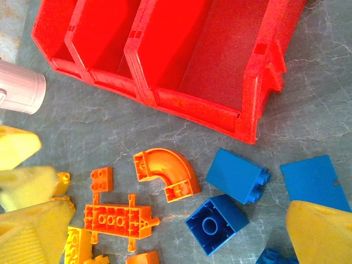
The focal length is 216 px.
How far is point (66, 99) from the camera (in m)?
0.393
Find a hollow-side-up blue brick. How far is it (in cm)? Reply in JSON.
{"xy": [215, 222], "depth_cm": 16.7}
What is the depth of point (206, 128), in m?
0.230
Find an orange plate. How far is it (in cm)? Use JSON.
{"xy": [116, 220], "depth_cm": 24.9}
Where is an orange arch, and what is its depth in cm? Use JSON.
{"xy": [167, 173], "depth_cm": 23.2}
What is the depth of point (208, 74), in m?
0.236
